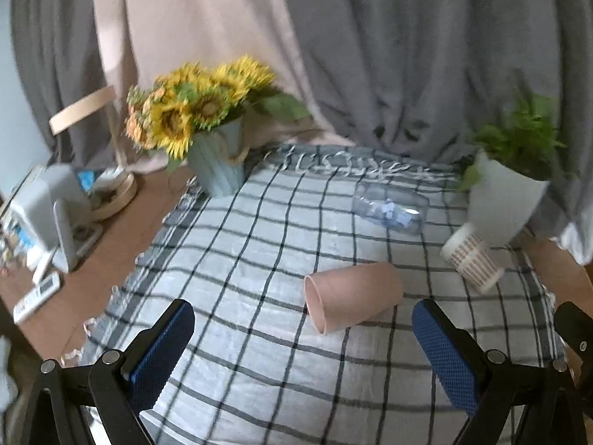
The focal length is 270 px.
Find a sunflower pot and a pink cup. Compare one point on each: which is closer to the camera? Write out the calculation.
Sunflower pot: pixel (216, 155), depth: about 45.2 cm
Pink cup: pixel (343, 298), depth: about 26.9 cm
Depths: 26.9 < 45.2
Answer: pink cup
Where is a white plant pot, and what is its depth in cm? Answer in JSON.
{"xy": [503, 200], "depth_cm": 32.1}
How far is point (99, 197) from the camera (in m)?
0.488
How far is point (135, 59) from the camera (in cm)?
48.6
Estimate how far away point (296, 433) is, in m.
0.210
